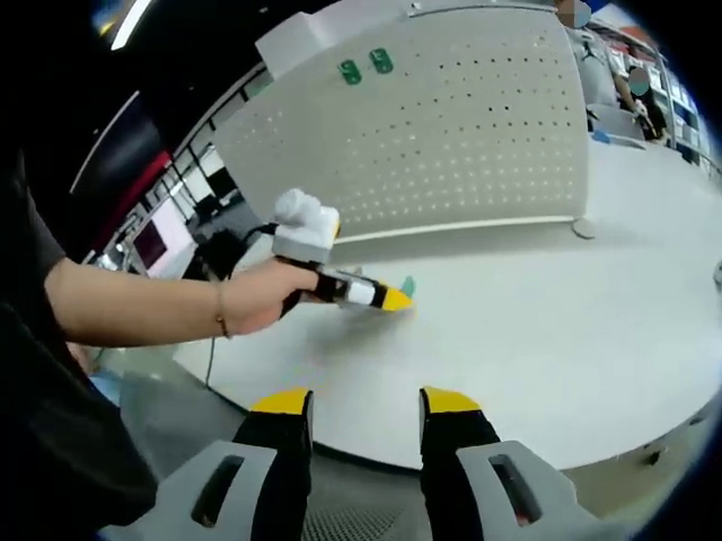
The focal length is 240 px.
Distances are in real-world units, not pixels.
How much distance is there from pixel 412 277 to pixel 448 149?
0.696ft

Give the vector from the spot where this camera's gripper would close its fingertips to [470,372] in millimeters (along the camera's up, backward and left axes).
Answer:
(-44, -95, -100)

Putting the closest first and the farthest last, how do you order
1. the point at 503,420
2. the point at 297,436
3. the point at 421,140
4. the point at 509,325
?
the point at 297,436 < the point at 503,420 < the point at 509,325 < the point at 421,140

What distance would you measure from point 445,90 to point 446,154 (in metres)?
0.11

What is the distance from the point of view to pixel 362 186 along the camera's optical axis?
1.359 ft

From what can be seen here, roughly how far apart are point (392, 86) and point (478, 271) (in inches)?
11.98

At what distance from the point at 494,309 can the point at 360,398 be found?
0.19m

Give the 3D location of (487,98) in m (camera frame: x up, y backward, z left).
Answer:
(0.256, -0.233, -0.173)

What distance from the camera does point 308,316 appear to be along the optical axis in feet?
1.28

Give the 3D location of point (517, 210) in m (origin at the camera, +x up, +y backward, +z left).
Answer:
(0.119, -0.342, -0.263)

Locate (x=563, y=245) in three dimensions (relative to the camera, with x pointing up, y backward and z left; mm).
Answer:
(54, -280, -313)

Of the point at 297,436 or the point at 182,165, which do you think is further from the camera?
the point at 182,165

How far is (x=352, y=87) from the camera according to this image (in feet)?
0.92

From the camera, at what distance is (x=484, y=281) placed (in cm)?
30.2

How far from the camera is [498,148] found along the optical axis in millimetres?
282

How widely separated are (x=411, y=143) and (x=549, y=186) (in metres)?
0.24

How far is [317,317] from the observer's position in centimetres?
37.8

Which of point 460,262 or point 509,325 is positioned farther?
point 460,262

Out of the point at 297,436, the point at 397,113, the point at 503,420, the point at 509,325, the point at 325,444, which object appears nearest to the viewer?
the point at 297,436

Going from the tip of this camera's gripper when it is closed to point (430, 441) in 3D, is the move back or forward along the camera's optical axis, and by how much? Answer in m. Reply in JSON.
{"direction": "back", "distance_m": 0.063}

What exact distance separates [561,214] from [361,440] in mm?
461

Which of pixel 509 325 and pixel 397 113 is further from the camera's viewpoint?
pixel 397 113

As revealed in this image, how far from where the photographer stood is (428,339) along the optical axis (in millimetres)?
274

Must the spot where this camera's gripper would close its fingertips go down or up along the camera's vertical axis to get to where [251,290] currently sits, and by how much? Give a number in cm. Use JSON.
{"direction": "up", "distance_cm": 4.4}

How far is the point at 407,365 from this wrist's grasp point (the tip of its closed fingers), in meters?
0.14

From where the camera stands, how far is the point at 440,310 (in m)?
0.30

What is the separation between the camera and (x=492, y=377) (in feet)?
0.68
